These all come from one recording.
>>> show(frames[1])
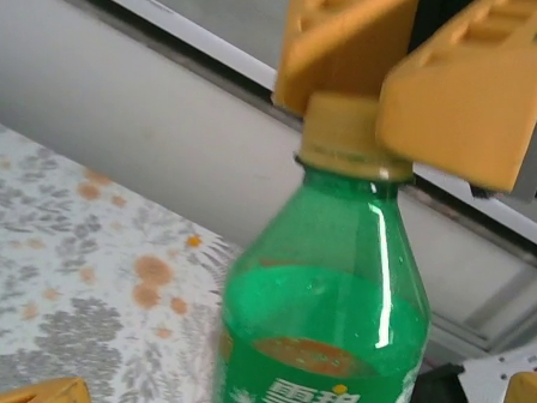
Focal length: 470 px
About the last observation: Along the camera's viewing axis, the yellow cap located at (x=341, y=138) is 0.11 m out.
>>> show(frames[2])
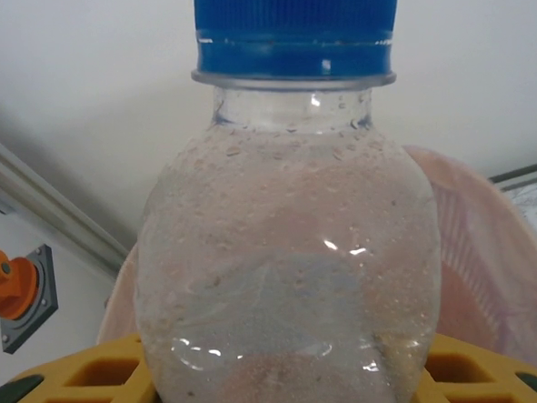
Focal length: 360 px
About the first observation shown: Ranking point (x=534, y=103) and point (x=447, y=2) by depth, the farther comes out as point (x=447, y=2).
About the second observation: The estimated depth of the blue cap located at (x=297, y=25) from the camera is 0.06 m.
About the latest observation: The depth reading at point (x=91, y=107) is 0.41 m.
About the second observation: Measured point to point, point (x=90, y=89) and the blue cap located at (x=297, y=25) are 0.40 m apart.
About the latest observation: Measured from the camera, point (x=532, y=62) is 0.42 m away.
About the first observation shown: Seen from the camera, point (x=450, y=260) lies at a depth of 0.80 m.
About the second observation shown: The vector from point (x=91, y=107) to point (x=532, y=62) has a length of 0.52 m.
